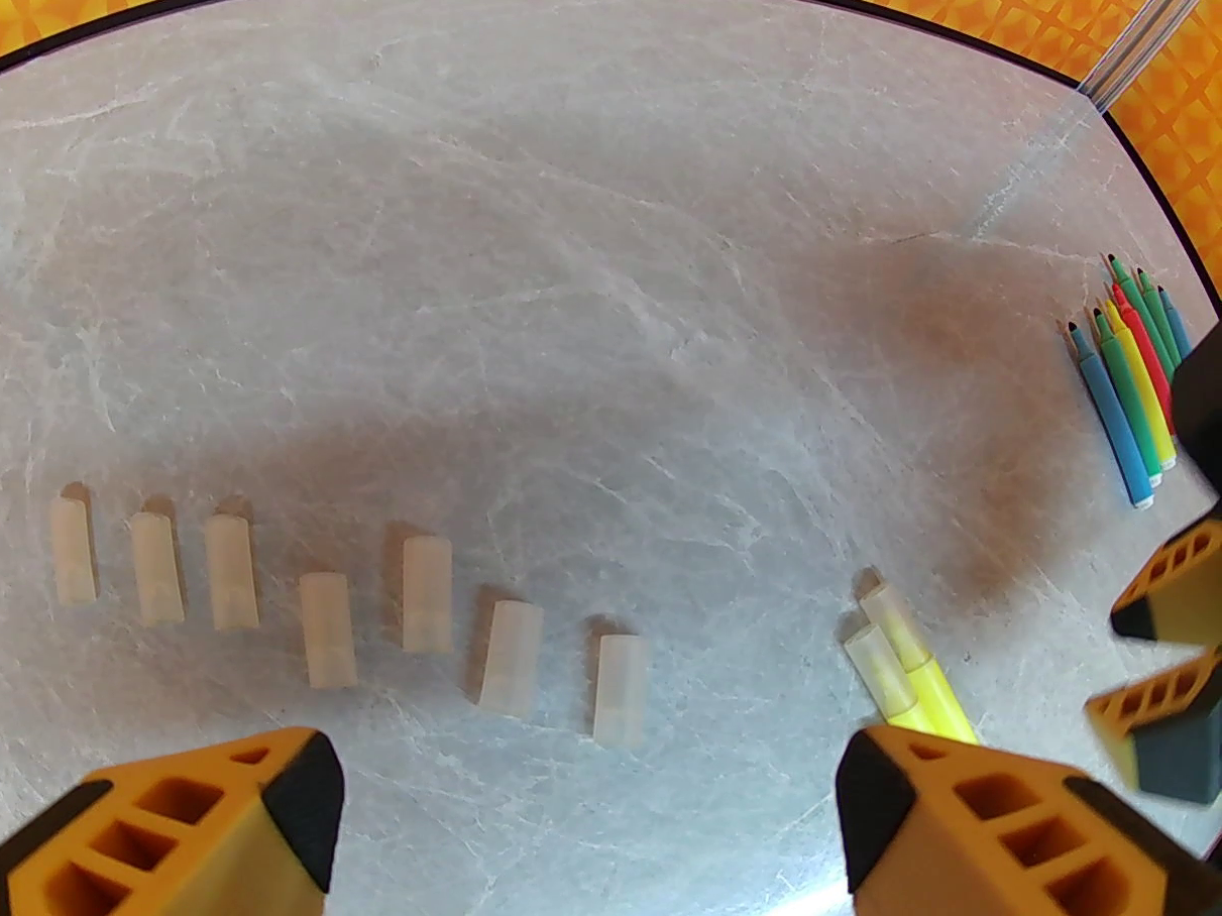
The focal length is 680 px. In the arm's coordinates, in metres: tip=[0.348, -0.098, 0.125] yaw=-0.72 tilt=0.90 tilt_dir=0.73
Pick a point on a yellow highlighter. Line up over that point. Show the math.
Yellow highlighter: at (883, 605)
Going straight down, the gripper lands at: (482, 722)
Error right in the picture: about 0.145 m
Error up in the picture: about 0.034 m
Picture right, in the arm's axes = (cos(yaw), sin(yaw)) = (cos(-0.72), sin(-0.72)) = (0.752, -0.659)
Picture up, in the arm's axes = (-sin(yaw), cos(yaw)) = (0.659, 0.752)
Move = error right * picture right + error up * picture up = 0.145 * (0.752, -0.659) + 0.034 * (0.659, 0.752) = (0.131, -0.070) m
Target = tip + move = (0.348, -0.098) + (0.131, -0.070) = (0.479, -0.168) m
Length of the move = sqrt(0.131^2 + (-0.070)^2) = 0.149 m
Already lined up (within 0.02 m)? 0.149 >= 0.02, so no
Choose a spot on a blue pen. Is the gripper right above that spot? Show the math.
Blue pen: at (1089, 365)
Going straight down, the gripper lands at: (482, 722)
Error right in the picture: about 0.338 m
Error up in the picture: about 0.157 m
Picture right, in the arm's axes = (cos(yaw), sin(yaw)) = (cos(-0.72), sin(-0.72)) = (0.752, -0.659)
Picture up, in the arm's axes = (-sin(yaw), cos(yaw)) = (0.659, 0.752)
Move = error right * picture right + error up * picture up = 0.338 * (0.752, -0.659) + 0.157 * (0.659, 0.752) = (0.358, -0.105) m
Target = tip + move = (0.348, -0.098) + (0.358, -0.105) = (0.706, -0.203) m
Length of the move = sqrt(0.358^2 + (-0.105)^2) = 0.373 m
Lined up (within 0.02 m)? 0.373 >= 0.02, so no
